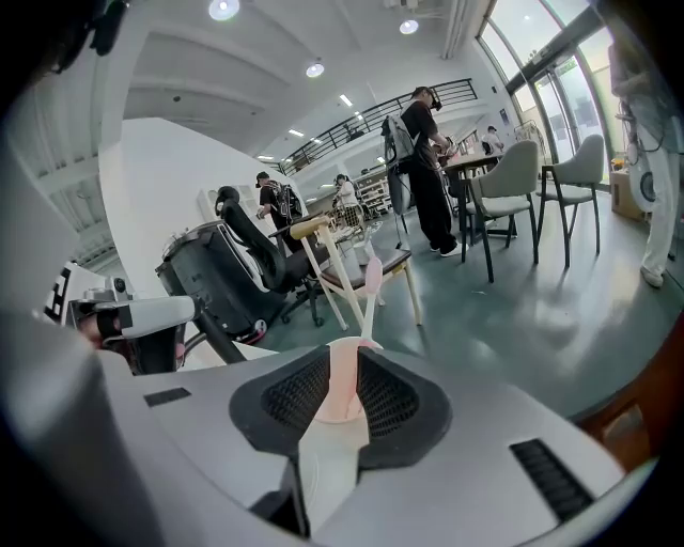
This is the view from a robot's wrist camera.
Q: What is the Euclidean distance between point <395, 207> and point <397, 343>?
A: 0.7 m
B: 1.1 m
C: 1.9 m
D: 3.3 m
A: B
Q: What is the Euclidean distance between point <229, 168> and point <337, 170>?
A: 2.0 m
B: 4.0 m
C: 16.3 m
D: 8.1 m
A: B
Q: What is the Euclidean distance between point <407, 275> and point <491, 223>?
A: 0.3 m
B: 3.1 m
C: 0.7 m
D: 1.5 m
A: D
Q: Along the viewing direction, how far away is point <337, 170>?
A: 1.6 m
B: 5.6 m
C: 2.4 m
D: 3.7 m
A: B
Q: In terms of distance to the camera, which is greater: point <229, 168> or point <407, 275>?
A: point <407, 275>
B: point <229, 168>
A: B
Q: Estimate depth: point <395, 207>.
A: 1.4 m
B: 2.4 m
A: A
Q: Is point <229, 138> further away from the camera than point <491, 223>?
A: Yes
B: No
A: A
